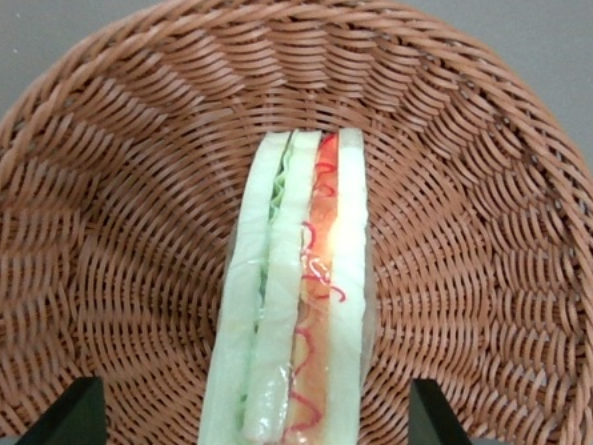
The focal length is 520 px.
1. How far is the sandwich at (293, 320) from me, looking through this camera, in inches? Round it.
7 in
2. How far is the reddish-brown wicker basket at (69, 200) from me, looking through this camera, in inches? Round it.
10 in
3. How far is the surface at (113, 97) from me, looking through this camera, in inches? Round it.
9 in
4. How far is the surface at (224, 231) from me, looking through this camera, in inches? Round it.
10 in
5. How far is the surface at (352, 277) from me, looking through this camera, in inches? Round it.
7 in
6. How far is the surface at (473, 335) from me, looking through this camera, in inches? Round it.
11 in
